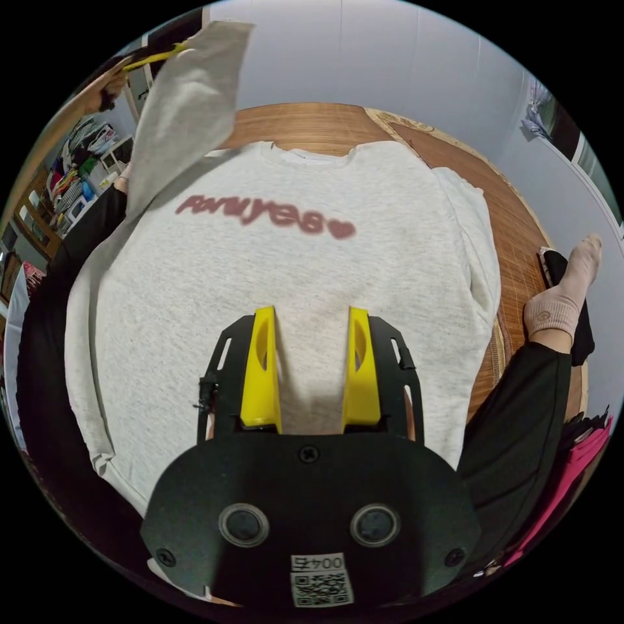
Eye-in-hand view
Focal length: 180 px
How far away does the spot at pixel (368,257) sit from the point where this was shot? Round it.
about 20 cm

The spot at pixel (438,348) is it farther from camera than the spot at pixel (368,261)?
no

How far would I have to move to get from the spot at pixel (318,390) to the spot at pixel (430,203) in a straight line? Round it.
about 32 cm

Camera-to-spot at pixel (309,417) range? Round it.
about 15 cm

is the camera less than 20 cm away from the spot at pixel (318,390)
yes

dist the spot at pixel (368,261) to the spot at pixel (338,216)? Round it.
about 8 cm

